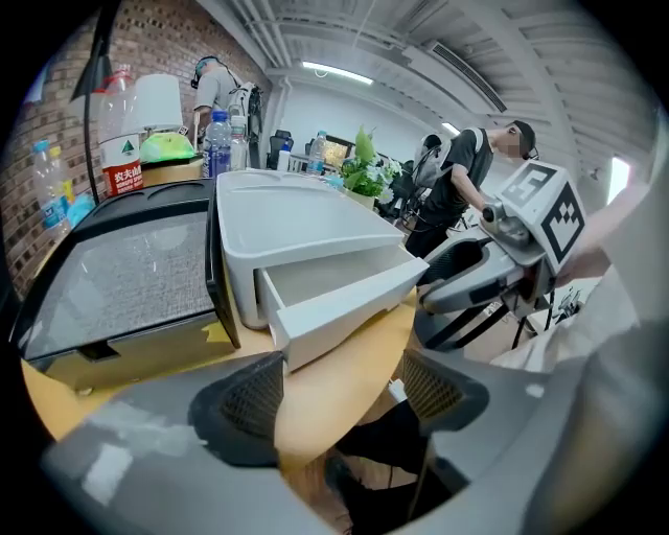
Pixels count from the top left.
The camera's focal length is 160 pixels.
the depth at the empty drawer at (345, 297)? Measure in cm.
10.1 centimetres.
the depth at the point at (362, 409)? Measure in cm.
10.9 centimetres.
the depth at the point at (430, 276)? Measure in cm.
19.0 centimetres.
the depth at the point at (350, 311)? Measure in cm.
9.6 centimetres.
the depth at the point at (349, 181)? Measure in cm.
32.6 centimetres.
